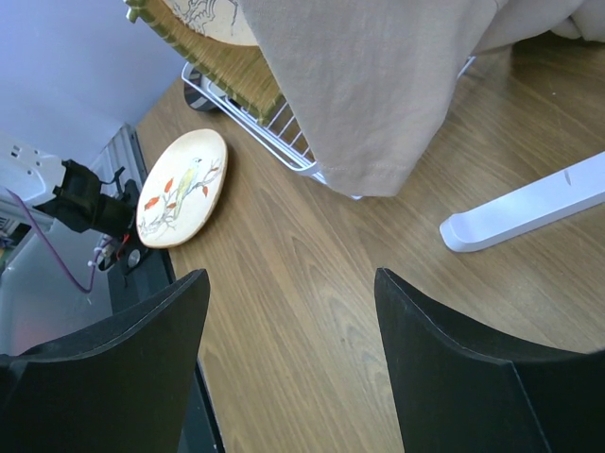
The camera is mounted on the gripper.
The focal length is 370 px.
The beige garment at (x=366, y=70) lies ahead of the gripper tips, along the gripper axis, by 10 centimetres.
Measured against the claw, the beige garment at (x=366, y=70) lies right.
